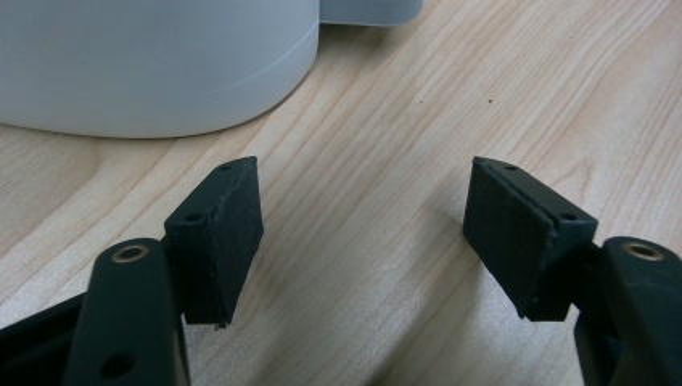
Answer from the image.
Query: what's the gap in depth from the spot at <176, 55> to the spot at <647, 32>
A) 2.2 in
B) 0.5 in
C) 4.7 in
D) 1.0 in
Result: A
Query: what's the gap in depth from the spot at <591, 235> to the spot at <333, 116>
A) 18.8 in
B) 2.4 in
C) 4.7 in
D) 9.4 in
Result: B
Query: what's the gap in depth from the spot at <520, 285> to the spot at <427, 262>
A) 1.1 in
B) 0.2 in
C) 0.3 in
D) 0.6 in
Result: A
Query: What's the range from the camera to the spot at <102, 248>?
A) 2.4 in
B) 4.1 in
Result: B
